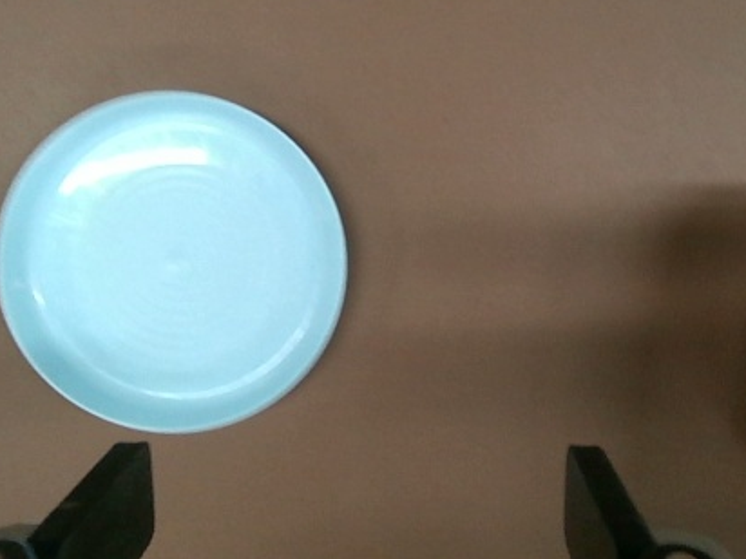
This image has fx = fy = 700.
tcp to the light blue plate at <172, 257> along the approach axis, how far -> 9.1 inches
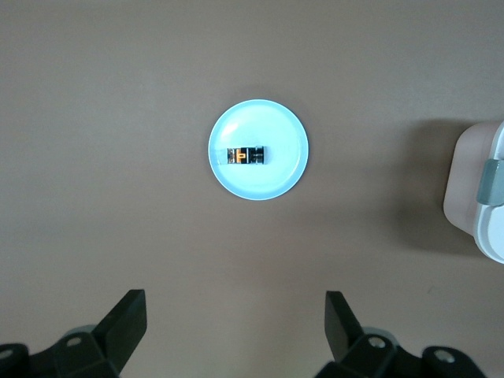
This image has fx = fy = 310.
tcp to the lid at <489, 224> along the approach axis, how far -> 10.7 inches
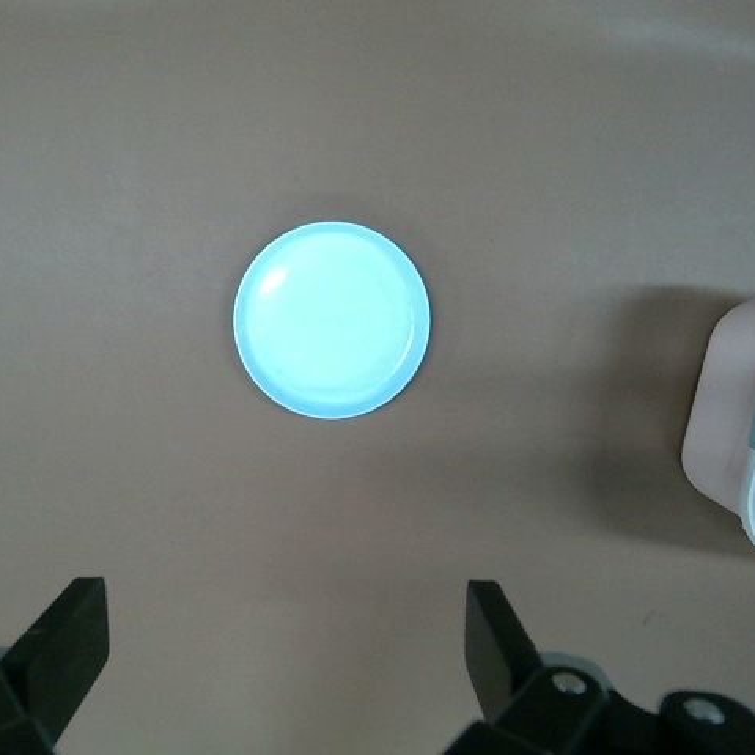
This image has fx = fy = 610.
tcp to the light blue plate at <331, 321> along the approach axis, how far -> 17.1 inches
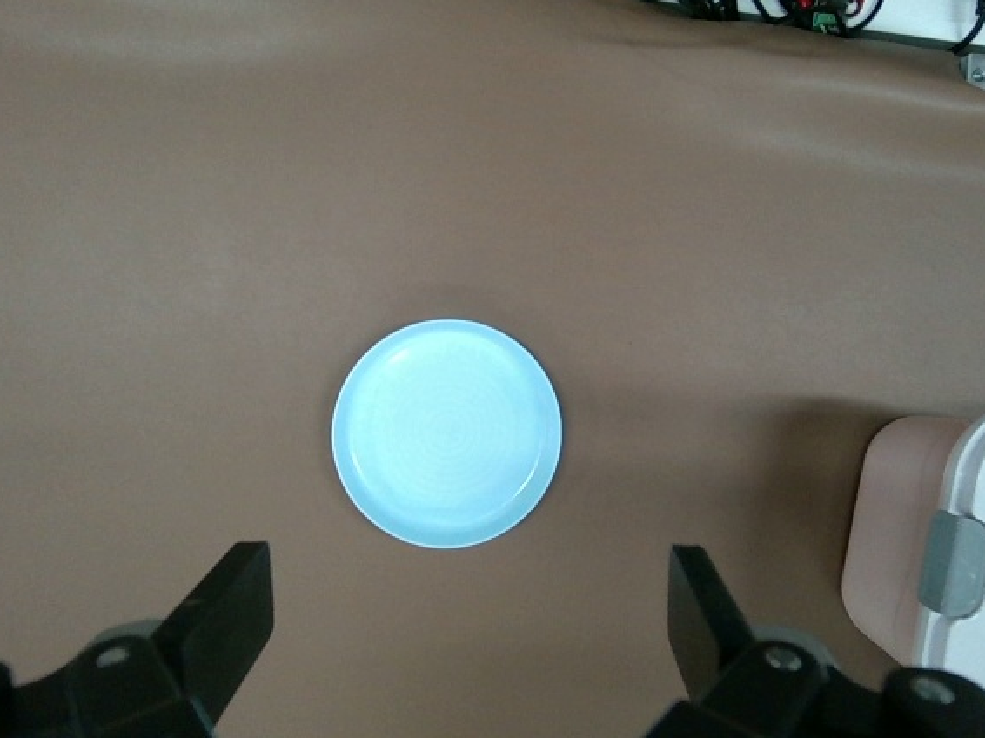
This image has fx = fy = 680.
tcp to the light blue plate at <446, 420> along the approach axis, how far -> 15.5 inches
